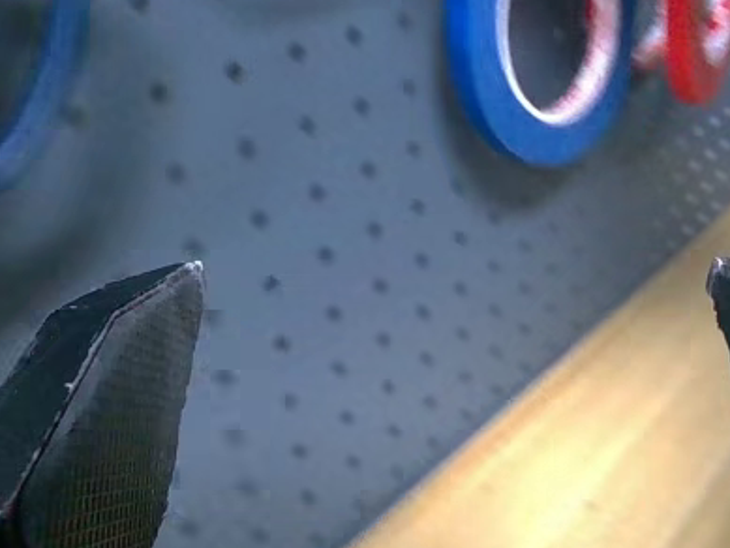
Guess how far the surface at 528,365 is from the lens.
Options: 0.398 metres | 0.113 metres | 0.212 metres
0.398 metres
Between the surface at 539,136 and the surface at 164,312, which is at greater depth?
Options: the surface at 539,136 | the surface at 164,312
the surface at 539,136
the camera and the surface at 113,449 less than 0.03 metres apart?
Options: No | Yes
No
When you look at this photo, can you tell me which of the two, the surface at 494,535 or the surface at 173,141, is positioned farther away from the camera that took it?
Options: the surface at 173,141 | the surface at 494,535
the surface at 494,535
